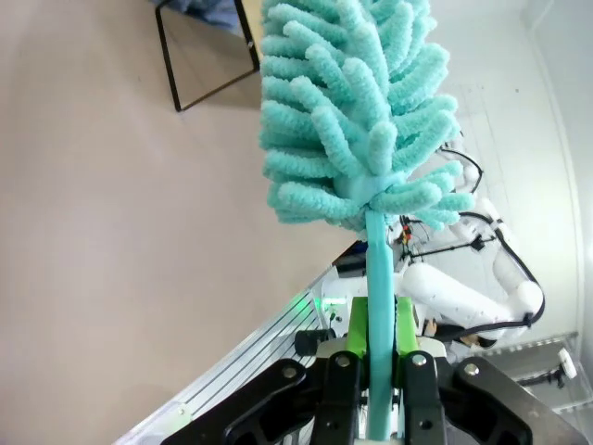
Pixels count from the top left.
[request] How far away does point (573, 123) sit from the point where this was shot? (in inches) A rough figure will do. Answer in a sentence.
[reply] From the lens, point (573, 123) is about 93in away.
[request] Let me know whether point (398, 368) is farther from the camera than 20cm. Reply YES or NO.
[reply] NO
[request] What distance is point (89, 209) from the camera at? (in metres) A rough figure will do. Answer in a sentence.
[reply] Measured from the camera, point (89, 209) is 0.33m away.
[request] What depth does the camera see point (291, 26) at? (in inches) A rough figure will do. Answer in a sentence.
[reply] Point (291, 26) is at a depth of 5in.
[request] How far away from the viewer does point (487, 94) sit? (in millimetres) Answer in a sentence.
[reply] Looking through the camera, point (487, 94) is about 2984mm away.
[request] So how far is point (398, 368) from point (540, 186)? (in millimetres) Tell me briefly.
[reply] Straight-line distance, point (398, 368) to point (540, 186): 3805mm.
